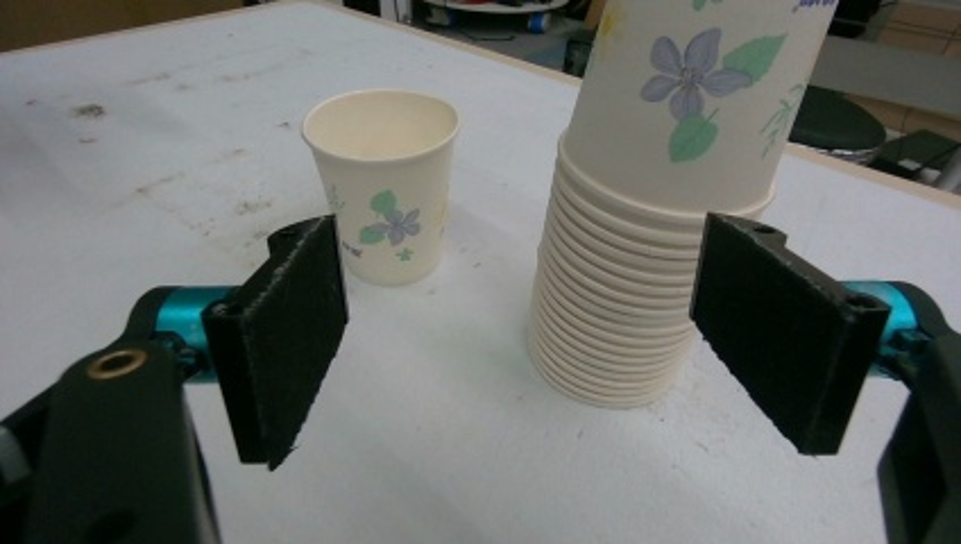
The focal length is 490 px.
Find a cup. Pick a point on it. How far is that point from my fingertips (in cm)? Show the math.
Where the fingertips would meet: at (519, 300), depth ~ 11.2 cm
Cup: at (381, 130), depth ~ 25.8 cm
Forward = object depth - fingertip depth = 25.8 - 11.2 = 14.6 cm
Right of the fingertips ~ -6.0 cm
Down from the fingertips ~ -8.0 cm
Total distance = sqrt(forward**2 + right**2 + down**2) = sqrt(14.6**2 + (-6.0)**2 + (-8.0)**2) = 17.7 cm
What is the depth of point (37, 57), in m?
0.467
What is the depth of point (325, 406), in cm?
20.3
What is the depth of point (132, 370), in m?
0.063
